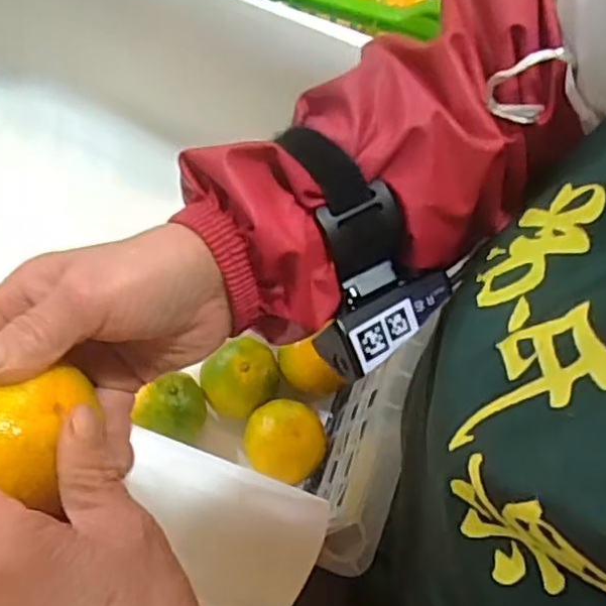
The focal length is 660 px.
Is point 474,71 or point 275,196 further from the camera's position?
point 474,71

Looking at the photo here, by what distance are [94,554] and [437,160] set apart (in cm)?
21.0

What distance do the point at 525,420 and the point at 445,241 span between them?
0.391 ft

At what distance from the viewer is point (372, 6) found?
554 millimetres

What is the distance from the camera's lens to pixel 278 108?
1.841ft

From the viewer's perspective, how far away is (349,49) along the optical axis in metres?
0.493

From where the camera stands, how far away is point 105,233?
710 mm

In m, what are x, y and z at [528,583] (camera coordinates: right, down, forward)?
(0.068, 0.086, 0.210)

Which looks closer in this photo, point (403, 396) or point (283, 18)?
point (403, 396)

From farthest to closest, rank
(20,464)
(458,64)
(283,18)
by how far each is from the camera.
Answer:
(283,18) > (458,64) > (20,464)

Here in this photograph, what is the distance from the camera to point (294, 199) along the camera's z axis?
28.8cm

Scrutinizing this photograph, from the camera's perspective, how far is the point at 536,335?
227 mm

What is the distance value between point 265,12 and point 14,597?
43.2 centimetres

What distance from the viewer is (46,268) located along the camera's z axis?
267mm

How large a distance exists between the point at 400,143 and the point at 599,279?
106mm

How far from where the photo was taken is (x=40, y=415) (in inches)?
9.60

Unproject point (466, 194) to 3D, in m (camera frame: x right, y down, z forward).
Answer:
(0.072, -0.049, 0.302)

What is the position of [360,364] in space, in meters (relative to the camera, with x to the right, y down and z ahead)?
(0.026, 0.029, 0.310)

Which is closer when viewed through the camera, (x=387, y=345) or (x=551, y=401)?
(x=551, y=401)

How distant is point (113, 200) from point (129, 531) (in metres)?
0.527

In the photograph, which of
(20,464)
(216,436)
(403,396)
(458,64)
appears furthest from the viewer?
(216,436)

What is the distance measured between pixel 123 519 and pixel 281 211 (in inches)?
5.44

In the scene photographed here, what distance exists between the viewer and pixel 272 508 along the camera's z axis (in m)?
0.350
